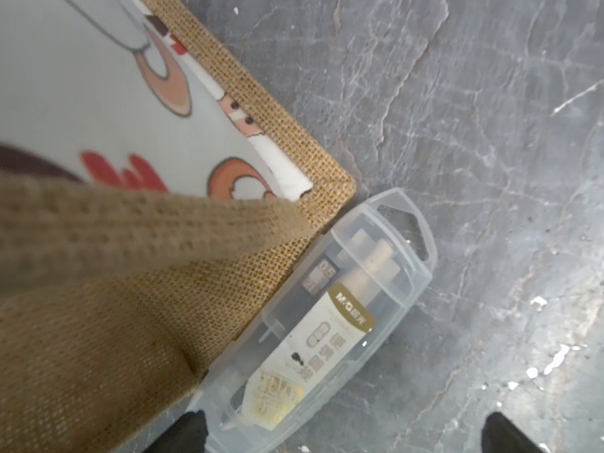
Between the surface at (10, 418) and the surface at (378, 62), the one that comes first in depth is the surface at (10, 418).
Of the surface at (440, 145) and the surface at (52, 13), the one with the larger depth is the surface at (440, 145).
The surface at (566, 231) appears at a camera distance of 11 centimetres.
